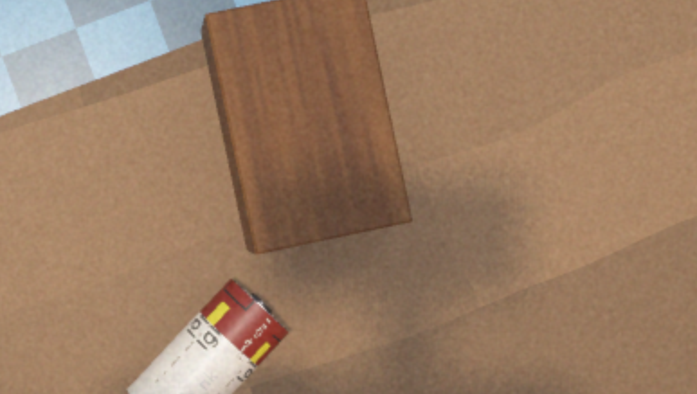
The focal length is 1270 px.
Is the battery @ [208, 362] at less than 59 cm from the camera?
Yes.
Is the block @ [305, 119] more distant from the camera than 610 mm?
No.
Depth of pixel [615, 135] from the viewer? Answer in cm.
44.5 cm or so.
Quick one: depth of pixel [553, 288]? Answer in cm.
Roughly 44.1 cm.
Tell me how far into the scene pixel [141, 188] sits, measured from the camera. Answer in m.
0.420 m.
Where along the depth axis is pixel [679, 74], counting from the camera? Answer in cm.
I'd say 44.8 cm.
